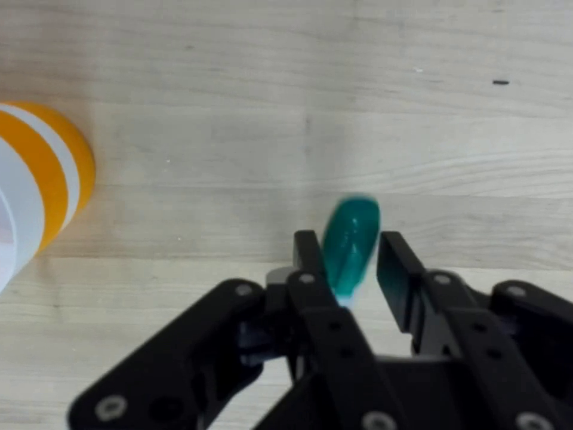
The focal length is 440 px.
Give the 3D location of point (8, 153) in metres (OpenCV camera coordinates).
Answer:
(-0.099, -0.022, 0.153)

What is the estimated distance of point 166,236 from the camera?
0.785 feet

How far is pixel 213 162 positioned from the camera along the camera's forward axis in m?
0.227

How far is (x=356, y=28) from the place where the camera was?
20.8 cm

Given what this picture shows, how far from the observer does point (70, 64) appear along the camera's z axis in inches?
8.14

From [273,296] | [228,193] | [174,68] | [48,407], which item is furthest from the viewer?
[48,407]

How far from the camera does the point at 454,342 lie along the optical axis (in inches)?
3.82

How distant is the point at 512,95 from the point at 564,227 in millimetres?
83

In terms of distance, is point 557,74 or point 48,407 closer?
point 557,74

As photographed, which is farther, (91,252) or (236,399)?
(236,399)

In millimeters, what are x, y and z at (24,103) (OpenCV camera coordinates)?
(-124, -53, 204)

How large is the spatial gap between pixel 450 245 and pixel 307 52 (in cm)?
13.2

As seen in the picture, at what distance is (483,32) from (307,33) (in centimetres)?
8.4

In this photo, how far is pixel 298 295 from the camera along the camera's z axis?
11.9 centimetres

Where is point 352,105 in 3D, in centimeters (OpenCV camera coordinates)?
(3.3, -5.5, 22.0)

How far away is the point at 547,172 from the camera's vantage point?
0.237 metres

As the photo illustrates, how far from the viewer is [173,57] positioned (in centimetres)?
20.8

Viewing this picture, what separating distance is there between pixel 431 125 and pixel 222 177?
0.110 m

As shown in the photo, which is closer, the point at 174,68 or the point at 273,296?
the point at 273,296

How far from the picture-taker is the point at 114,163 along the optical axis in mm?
224

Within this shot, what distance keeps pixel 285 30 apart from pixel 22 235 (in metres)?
0.143

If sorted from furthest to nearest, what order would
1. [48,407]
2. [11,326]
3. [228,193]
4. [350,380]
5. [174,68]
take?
[48,407]
[11,326]
[228,193]
[174,68]
[350,380]
